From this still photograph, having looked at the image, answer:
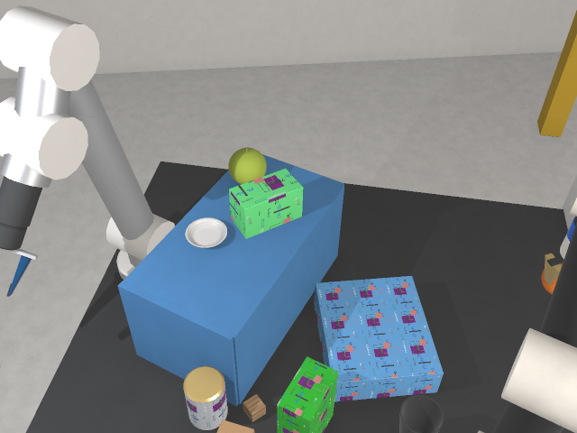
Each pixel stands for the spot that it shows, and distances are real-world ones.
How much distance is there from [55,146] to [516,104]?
3.180 metres

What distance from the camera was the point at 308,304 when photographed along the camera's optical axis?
4.557ft

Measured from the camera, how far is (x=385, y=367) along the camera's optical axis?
3.916 ft

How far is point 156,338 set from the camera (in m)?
1.195

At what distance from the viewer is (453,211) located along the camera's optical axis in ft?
5.281

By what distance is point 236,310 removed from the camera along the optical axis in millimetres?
1098

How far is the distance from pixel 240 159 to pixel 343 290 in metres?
0.353

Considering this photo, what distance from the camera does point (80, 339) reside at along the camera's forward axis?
1315mm

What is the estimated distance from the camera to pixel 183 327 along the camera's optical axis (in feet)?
3.645

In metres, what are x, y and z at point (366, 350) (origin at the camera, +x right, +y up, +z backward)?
(0.152, -0.262, -1.220)

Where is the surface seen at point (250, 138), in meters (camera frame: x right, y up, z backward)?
(-0.205, 0.417, -3.344)

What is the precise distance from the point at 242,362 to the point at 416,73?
10.024 feet

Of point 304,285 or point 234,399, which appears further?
point 304,285

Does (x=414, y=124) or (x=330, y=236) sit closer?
(x=330, y=236)

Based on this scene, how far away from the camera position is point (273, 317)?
3.974 feet

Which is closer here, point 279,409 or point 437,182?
point 279,409

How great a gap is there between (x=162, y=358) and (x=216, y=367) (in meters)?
0.150
